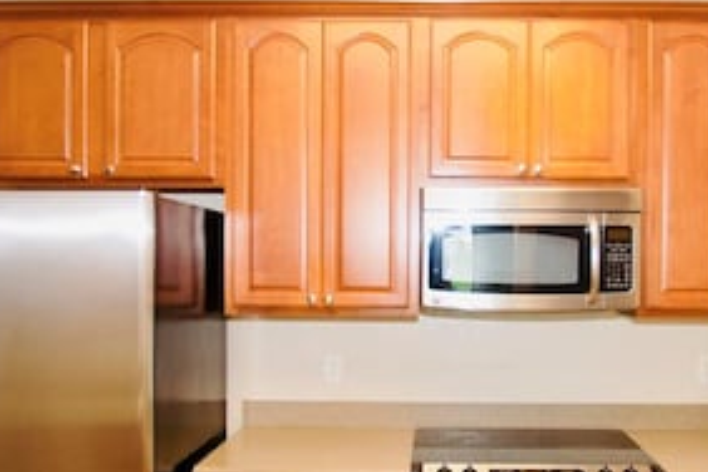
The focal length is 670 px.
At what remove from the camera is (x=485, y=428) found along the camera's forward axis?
261 cm

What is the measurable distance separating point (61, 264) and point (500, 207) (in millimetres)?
1346

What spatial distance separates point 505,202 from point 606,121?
47cm

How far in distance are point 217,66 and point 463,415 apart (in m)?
1.61

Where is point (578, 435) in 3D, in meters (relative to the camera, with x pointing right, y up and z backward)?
(0.88, -0.77, -2.46)

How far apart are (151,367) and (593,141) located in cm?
162

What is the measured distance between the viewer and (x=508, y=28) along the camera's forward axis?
2360mm

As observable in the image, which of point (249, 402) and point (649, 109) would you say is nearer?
point (649, 109)

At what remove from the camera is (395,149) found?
241 centimetres

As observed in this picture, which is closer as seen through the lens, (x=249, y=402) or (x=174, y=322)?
(x=174, y=322)

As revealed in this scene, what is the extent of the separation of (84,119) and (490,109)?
144 centimetres

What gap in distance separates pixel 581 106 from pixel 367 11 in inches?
32.7

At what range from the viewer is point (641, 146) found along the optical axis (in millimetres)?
2261

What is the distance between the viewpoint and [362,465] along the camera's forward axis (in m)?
2.21

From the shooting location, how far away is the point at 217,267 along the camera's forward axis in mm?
2617

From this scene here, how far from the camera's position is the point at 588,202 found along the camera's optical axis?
223 cm

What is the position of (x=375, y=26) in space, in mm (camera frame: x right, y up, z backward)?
(97, 743, -2437)

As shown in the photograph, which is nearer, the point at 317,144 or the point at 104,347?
the point at 104,347

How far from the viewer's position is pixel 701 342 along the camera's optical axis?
2.51m

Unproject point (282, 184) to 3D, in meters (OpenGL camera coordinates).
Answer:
(-0.23, 0.18, -2.47)

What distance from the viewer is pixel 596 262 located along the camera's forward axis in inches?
86.9
